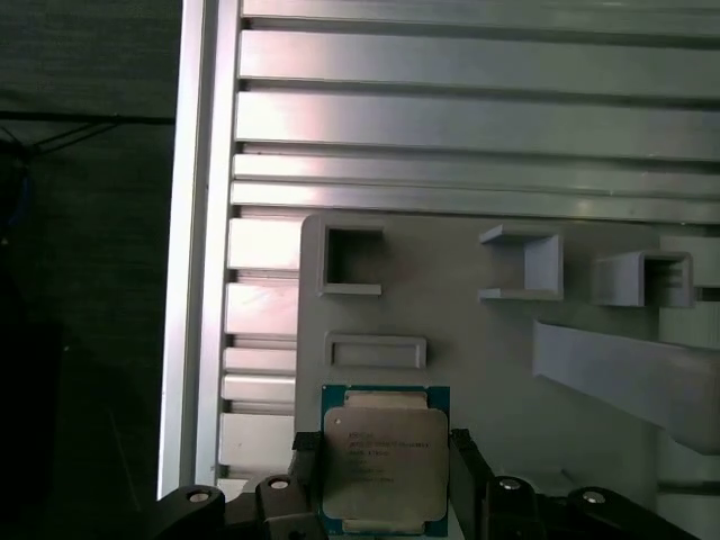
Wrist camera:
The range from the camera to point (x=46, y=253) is 112.4 cm.
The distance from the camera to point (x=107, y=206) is 113.1 cm.
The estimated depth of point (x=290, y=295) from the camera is 27.4 cm.
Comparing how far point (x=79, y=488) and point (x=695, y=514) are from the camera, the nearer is point (x=695, y=514).
